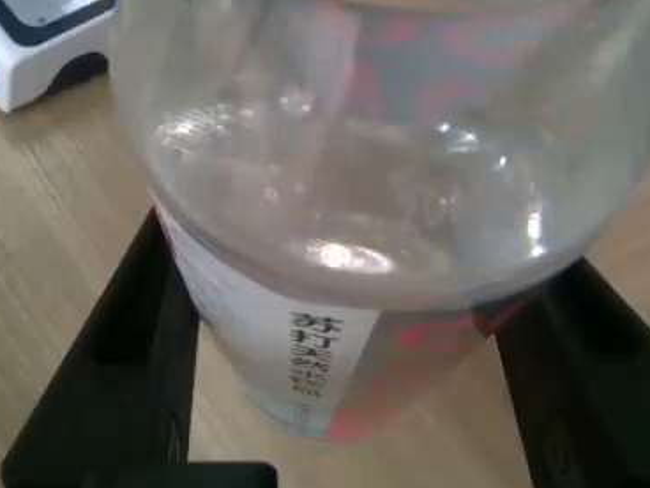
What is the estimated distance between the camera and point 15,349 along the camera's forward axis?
0.33m

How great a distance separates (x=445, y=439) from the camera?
436mm

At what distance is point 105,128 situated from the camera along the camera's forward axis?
0.40m

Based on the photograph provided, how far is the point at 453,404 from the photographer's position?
17.68 inches

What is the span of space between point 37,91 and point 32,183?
0.202 feet

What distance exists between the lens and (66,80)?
379mm

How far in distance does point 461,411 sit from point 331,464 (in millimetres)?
119

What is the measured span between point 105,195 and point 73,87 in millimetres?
87

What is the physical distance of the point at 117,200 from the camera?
0.39 meters

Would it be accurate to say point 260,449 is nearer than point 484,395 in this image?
Yes

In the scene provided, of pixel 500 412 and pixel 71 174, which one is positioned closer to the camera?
pixel 71 174

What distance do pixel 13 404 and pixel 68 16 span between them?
23.6 cm

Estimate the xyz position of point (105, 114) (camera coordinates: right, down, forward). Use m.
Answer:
(-0.159, -0.094, 0.403)

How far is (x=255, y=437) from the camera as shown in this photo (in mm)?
371

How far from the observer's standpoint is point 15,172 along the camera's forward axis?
0.36 meters

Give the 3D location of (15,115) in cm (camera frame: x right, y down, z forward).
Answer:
(-21.0, -8.7, 37.2)

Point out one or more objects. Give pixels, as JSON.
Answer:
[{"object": "bottle", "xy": [394, 165]}]
